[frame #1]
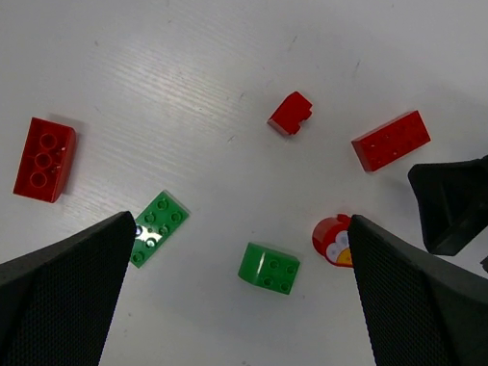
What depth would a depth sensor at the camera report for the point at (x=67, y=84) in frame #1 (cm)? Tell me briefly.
Maybe 32.2 cm.
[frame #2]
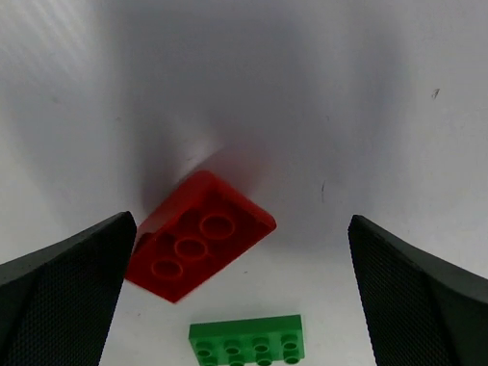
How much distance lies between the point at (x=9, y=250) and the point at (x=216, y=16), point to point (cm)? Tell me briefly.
Around 14.3 cm, point to point.
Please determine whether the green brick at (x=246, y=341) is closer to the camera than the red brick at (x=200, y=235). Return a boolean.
false
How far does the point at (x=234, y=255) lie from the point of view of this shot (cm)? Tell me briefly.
The depth is 14.4 cm.
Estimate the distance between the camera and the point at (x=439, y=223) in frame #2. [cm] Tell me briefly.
I'd say 16.3 cm.
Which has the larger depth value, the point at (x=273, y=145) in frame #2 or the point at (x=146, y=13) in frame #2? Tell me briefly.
That would be the point at (x=273, y=145) in frame #2.
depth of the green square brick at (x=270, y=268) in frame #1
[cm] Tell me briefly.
Maybe 33.0 cm.
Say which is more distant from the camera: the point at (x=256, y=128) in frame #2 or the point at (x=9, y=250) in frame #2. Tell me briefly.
The point at (x=9, y=250) in frame #2 lies farther out.
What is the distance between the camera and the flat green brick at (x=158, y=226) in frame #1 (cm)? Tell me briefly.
Looks like 33.5 cm.
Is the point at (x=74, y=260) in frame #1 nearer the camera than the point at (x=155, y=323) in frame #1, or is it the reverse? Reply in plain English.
The point at (x=74, y=260) in frame #1, by the look of it.
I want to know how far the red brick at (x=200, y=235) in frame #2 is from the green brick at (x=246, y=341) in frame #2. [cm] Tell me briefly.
About 10.0 cm apart.
